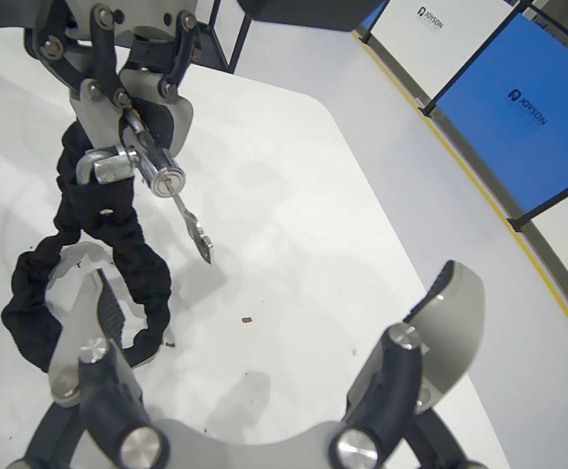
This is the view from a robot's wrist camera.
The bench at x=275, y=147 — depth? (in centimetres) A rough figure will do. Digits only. 49
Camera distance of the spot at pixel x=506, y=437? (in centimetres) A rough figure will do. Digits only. 137
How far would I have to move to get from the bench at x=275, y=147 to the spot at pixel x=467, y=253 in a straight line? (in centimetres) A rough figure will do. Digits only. 228
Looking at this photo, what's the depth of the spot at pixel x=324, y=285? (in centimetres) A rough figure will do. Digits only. 37
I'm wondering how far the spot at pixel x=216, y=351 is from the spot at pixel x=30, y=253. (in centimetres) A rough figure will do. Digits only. 17
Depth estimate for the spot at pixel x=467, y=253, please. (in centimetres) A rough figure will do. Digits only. 224
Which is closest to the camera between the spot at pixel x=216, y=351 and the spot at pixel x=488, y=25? spot at pixel x=216, y=351
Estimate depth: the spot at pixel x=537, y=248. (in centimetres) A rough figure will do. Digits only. 282
